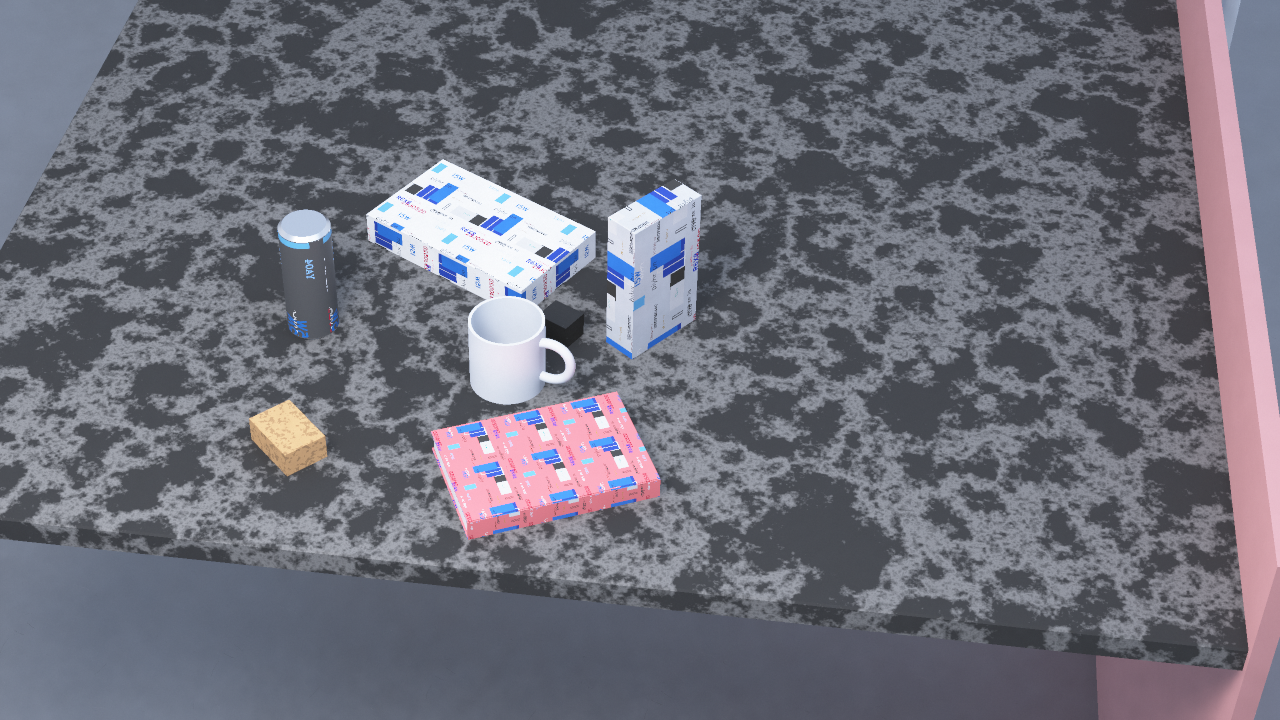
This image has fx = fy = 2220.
Measured from the camera, the box at 288,437 is 214 centimeters away.
The can measures 5 centimeters across.
The camera is separated from the can by 223 centimeters.
The distance from the camera to the mug comes out to 218 centimeters.
